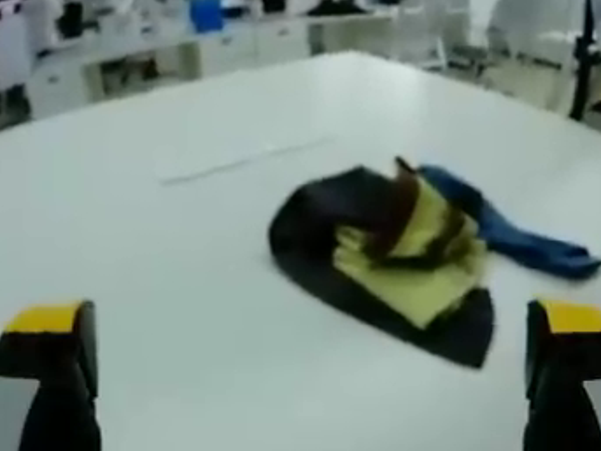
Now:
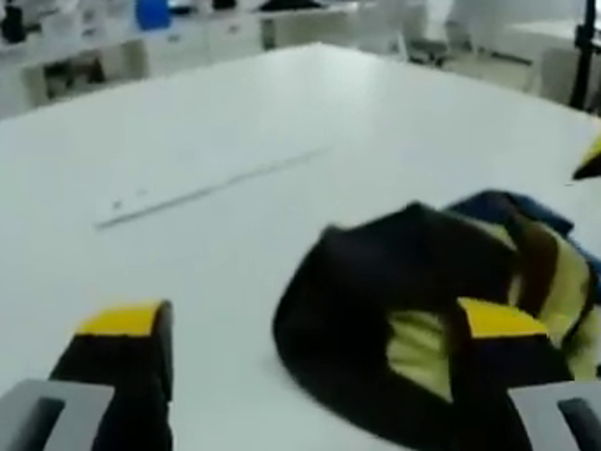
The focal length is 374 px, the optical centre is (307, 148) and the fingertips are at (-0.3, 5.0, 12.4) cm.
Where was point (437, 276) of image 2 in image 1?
[362, 208]
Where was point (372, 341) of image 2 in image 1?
[326, 248]
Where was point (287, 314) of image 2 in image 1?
[277, 228]
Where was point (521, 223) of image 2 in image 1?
[402, 172]
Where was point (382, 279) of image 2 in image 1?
[333, 208]
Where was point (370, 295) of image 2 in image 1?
[327, 218]
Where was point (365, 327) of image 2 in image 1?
[323, 239]
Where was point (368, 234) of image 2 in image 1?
[330, 183]
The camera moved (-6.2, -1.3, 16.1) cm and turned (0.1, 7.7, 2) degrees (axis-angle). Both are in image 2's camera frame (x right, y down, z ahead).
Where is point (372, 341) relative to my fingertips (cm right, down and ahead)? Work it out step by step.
Match in image 1: (326, 248)
Lens distortion: too large to triangulate
Depth ≈ 18.7 cm
Right of the camera ≈ 3.6 cm
Down from the camera ≈ 10.8 cm
From the fingertips = (right, down, depth) − fingertips = (3.6, 10.8, 18.7) − (-0.3, 5.0, 12.4) = (3.9, 5.8, 6.3) cm
Would the fingertips close on that exact spot? no
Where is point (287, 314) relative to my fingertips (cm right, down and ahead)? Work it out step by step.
Match in image 1: (277, 228)
Lens distortion: too large to triangulate
Depth ≈ 19.5 cm
Right of the camera ≈ -1.1 cm
Down from the camera ≈ 9.3 cm
From the fingertips = (right, down, depth) − fingertips = (-1.1, 9.3, 19.5) − (-0.3, 5.0, 12.4) = (-0.8, 4.3, 7.1) cm
Would the fingertips close on that exact spot? no
